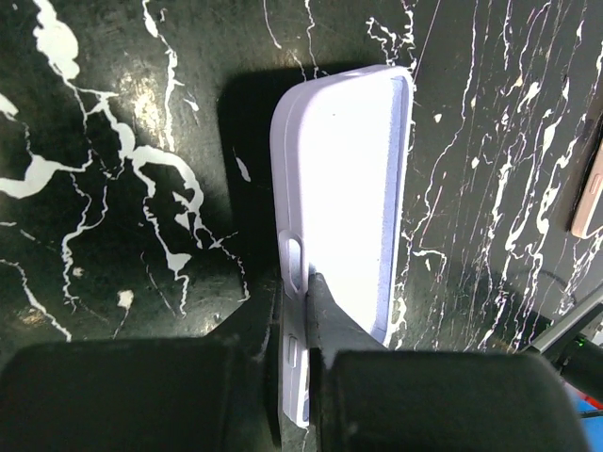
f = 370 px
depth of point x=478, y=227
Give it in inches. 9.4 inches.
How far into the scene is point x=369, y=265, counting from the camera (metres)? Maybe 0.181 metres.
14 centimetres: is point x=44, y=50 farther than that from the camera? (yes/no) no
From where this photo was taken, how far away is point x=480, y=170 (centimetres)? Somewhere near 21.4 centimetres.
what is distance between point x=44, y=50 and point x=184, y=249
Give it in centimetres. roughly 6.8 centimetres
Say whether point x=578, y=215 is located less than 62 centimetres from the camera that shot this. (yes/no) yes
